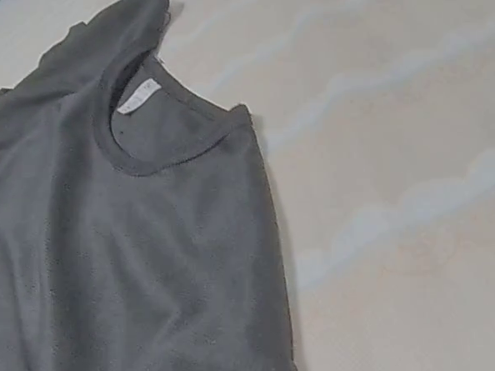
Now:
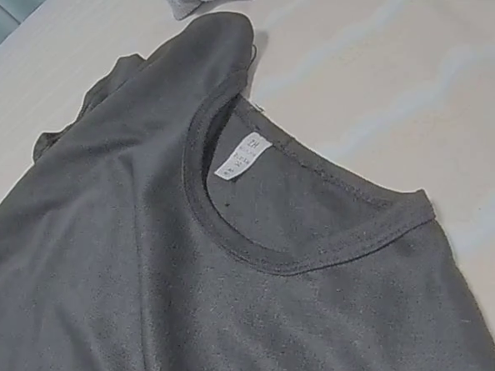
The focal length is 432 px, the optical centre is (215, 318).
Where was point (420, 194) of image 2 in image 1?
[241, 107]
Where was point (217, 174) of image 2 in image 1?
[119, 111]
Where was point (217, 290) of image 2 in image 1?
[100, 191]
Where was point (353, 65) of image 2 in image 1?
[235, 24]
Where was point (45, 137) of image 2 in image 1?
[2, 91]
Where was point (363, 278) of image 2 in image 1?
[197, 171]
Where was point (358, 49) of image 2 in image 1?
[242, 12]
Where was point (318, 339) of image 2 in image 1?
[158, 216]
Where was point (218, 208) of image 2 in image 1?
[114, 134]
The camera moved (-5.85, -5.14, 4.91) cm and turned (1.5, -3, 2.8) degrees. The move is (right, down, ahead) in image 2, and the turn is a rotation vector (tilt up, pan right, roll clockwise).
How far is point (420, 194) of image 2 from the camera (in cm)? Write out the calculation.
In image 1: (241, 107)
Lens distortion: too large to triangulate
Estimated depth: about 15.7 cm
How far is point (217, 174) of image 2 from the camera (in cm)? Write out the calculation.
In image 1: (119, 111)
Lens distortion: too large to triangulate
Estimated depth: about 23.2 cm
